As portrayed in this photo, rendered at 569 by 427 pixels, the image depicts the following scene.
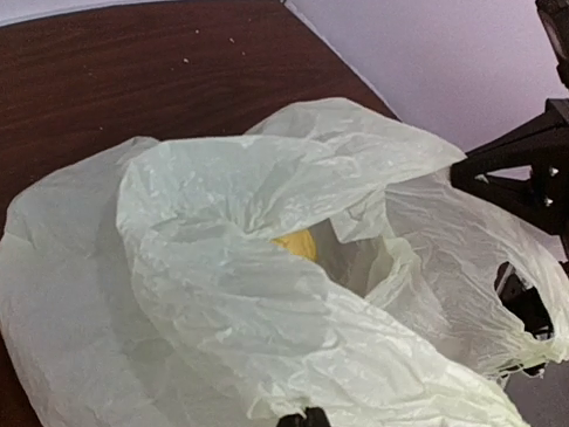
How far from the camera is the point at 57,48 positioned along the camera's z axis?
16.73 inches

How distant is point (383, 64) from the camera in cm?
72.0

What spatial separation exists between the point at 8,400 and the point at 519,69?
78.2cm

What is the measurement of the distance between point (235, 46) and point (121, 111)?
0.821 feet

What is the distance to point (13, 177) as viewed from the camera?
1.041ft

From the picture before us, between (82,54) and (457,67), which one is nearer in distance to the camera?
(82,54)

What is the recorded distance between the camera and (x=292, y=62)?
0.630 m

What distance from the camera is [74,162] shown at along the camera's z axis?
358 millimetres

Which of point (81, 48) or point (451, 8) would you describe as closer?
point (81, 48)

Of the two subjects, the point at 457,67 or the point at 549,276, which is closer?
the point at 549,276

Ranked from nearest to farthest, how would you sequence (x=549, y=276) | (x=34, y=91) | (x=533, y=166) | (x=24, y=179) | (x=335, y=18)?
(x=533, y=166) → (x=549, y=276) → (x=24, y=179) → (x=34, y=91) → (x=335, y=18)

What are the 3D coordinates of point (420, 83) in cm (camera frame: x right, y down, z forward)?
(25.5, -24.6, 68.4)

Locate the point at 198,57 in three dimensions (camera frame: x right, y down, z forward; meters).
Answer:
(-0.125, -0.224, 0.530)

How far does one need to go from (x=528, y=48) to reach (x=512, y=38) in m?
0.033

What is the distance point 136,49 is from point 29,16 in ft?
0.594

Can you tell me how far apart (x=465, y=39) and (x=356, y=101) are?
22.9cm

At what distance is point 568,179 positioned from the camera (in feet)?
0.575

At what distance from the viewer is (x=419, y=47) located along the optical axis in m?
0.657

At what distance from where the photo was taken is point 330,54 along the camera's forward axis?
2.324 ft

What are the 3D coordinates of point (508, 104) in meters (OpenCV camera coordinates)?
(0.384, -0.190, 0.585)

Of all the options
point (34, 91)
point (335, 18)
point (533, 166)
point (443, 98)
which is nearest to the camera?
point (533, 166)

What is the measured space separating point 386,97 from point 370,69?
67mm

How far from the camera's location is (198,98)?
483 mm
